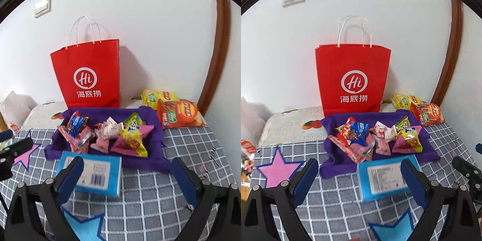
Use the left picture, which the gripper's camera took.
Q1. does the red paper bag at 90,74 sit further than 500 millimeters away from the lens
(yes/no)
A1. No

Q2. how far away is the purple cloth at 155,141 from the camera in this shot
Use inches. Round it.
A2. 12 inches

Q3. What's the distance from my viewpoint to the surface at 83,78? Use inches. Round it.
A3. 14 inches

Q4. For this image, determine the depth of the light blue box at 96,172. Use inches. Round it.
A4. 9 inches

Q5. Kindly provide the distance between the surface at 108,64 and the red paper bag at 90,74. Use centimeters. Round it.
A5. 7 centimeters

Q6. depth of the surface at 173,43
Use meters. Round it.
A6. 0.37 meters

